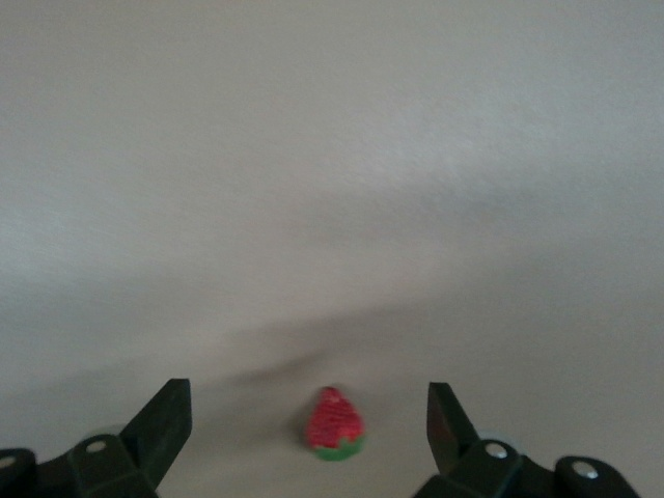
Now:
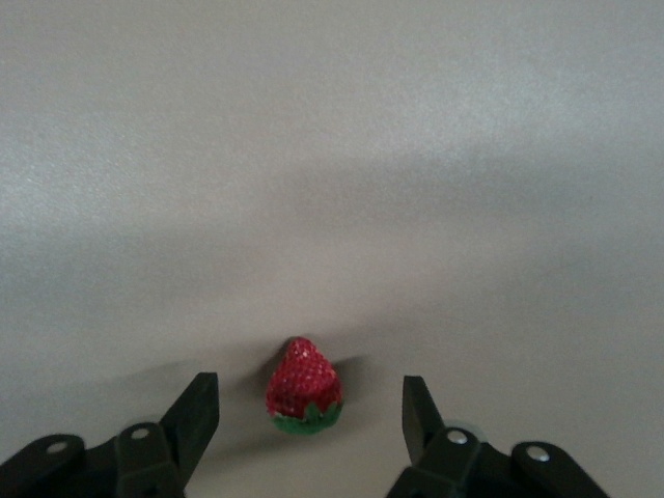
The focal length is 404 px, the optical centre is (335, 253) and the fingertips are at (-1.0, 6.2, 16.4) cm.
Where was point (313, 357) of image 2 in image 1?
[342, 402]
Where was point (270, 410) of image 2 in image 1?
[309, 443]
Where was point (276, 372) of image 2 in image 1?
[313, 415]
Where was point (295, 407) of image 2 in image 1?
[330, 441]
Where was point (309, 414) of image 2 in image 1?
[342, 444]
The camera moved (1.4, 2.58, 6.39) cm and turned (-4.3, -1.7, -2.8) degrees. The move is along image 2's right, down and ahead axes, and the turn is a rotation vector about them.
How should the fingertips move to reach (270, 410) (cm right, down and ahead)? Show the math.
In image 1: (309, 443)
Lens distortion: small
Corrected for the turn = (309, 443) rotated by (4.3, 1.7, 2.8) degrees = (313, 406)
Parallax in x = 313 - 270 = 43 px
Pixels from centre = 313 - 335 = -22 px
Depth = (focal length · move right - pixels from centre · move ahead) / parallax = (404 · 1.4 - (-22) · 6.39) / 43 = (565.6 - (-140.58)) / 43 = 706.18 / 43 = 16.4 cm
Right of the camera = (x - centre x) · depth / focal length = (270 - 335) · 16.4 / 404 = -2.6 cm
Down from the camera = (y - centre y) · depth / focal length = (410 - 253) · 16.4 / 404 = 6.4 cm
From the fingertips = (right, down, depth) - fingertips = (-2.6, 6.4, 16.4) - (-1.0, 6.2, 16.4) = (-1.6, 0.2, 0.0) cm
Would closing now pinch that exact spot? yes
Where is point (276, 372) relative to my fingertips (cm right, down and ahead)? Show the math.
In image 1: (313, 415)
Lens distortion: small
Corrected for the turn = (313, 415) rotated by (4.3, 1.7, 2.8) degrees = (318, 380)
Parallax in x = 318 - 276 = 42 px
Pixels from centre = 318 - 335 = -17 px
Depth = (focal length · move right - pixels from centre · move ahead) / parallax = (404 · 1.4 - (-17) · 6.39) / 42 = (565.6 - (-108.63)) / 42 = 674.23 / 42 = 16.1 cm
Right of the camera = (x - centre x) · depth / focal length = (276 - 335) · 16.1 / 404 = -2.4 cm
Down from the camera = (y - centre y) · depth / focal length = (372 - 253) · 16.1 / 404 = 4.7 cm
From the fingertips = (right, down, depth) - fingertips = (-2.4, 4.7, 16.1) - (-1.0, 6.2, 16.4) = (-1.4, -1.5, -0.3) cm
Would closing now pinch that exact spot? maybe
